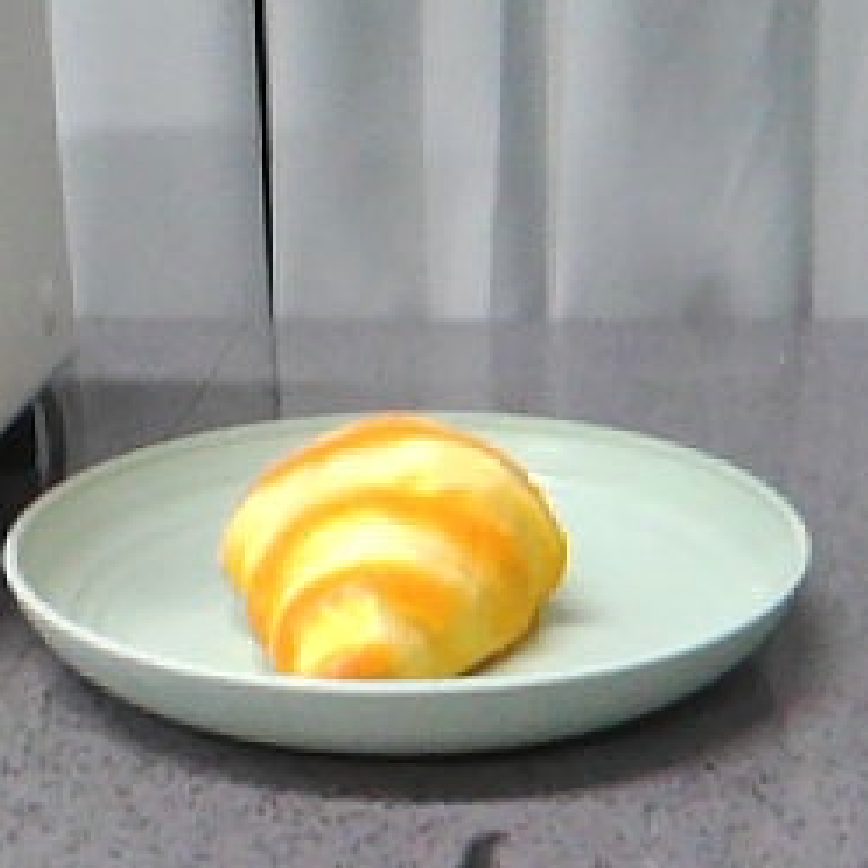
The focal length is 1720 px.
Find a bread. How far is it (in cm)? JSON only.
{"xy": [397, 547], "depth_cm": 38.2}
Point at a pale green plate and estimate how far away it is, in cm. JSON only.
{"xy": [691, 554], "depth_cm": 45.9}
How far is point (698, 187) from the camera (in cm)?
73.9
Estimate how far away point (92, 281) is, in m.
0.765
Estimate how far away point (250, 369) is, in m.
0.687
